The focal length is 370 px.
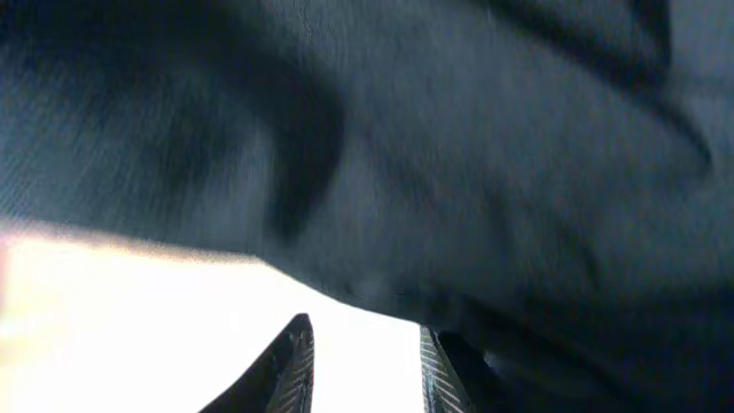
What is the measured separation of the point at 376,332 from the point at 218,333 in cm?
8.2

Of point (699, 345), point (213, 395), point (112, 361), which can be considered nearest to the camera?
point (699, 345)

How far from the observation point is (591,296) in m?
0.11

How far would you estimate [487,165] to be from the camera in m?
0.12

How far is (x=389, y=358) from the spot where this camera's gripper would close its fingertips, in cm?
4.8

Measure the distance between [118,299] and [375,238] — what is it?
16.5cm

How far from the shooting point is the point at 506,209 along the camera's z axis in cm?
11.9

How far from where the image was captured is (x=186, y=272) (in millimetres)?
186

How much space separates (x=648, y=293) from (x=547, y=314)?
2.7 cm

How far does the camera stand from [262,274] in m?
0.17

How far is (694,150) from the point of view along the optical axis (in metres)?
0.10

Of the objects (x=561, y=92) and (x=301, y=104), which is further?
(x=301, y=104)

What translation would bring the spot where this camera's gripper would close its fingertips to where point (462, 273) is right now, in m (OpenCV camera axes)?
(0.033, -0.012, 0.028)

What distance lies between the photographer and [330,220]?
5.63 inches

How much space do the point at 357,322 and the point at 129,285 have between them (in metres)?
0.14

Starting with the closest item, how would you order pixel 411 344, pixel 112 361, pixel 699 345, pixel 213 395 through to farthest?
pixel 699 345 < pixel 411 344 < pixel 213 395 < pixel 112 361

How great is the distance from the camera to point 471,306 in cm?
12.1

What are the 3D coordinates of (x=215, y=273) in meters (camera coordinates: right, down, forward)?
(-0.071, 0.033, 0.177)

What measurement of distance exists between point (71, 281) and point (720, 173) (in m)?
0.31

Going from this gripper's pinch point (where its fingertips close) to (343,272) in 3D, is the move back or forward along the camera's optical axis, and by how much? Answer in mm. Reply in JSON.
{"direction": "forward", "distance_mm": 47}

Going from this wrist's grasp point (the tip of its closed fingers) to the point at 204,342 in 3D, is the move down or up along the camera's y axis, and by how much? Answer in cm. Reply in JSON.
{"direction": "down", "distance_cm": 3.1}

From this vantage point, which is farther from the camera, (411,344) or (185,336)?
(185,336)

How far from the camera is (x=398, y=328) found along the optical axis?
13.7 centimetres

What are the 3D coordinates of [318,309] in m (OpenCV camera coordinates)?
(-0.019, 0.043, 0.154)

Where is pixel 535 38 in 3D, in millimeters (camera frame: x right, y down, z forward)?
(53, -52, 114)

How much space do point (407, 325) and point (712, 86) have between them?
112mm

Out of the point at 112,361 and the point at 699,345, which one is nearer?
the point at 699,345
